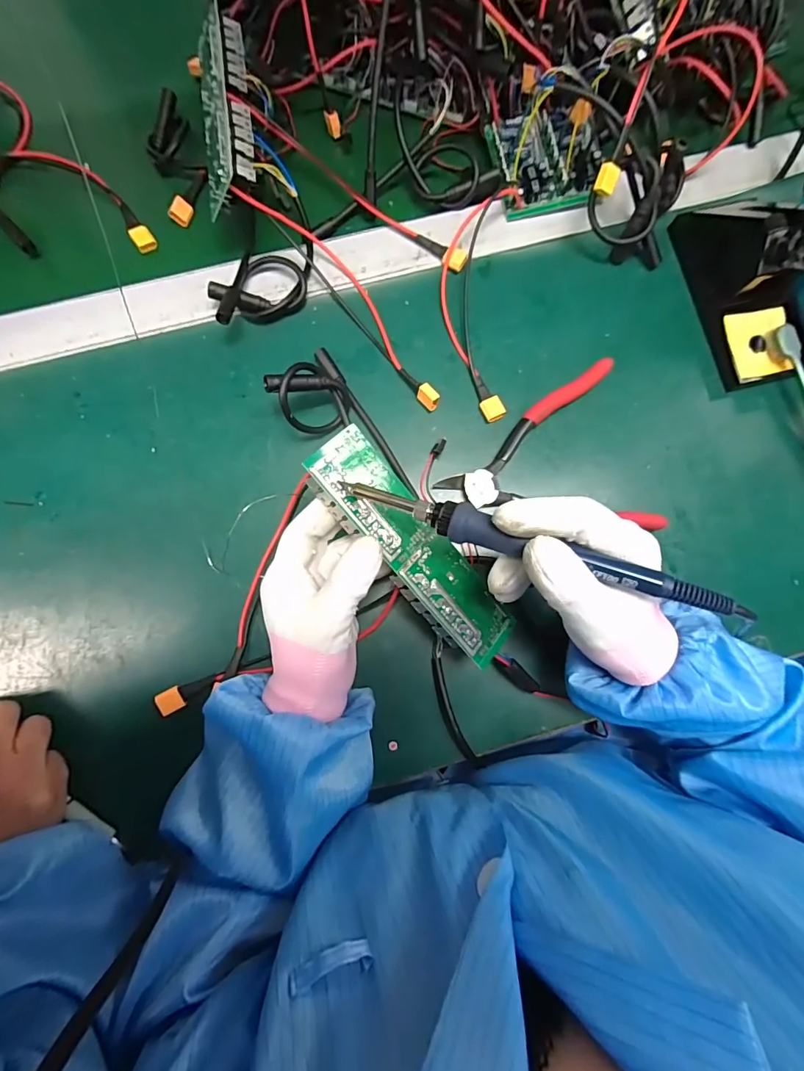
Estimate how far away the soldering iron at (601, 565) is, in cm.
24.1
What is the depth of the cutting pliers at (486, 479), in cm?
37.1
